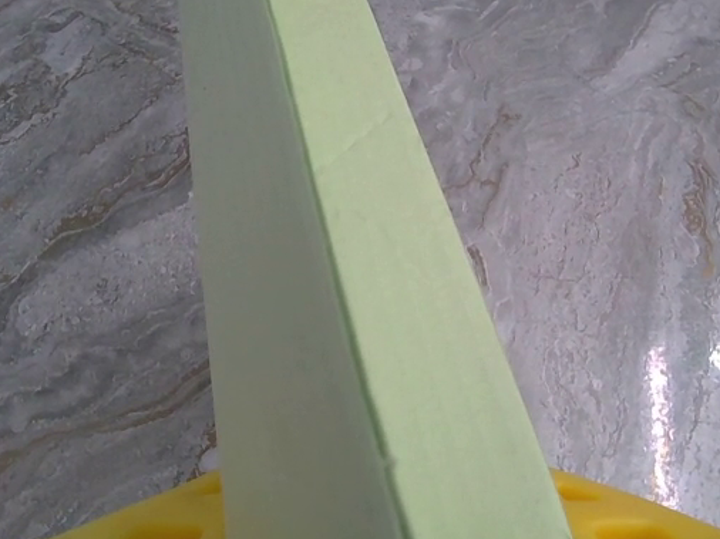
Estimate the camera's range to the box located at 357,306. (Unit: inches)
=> 3 in.
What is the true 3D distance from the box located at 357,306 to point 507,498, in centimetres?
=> 3 cm.
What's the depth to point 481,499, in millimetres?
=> 61 mm.
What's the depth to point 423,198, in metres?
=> 0.09 m.
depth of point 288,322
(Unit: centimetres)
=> 7 cm.
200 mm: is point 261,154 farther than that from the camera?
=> No.
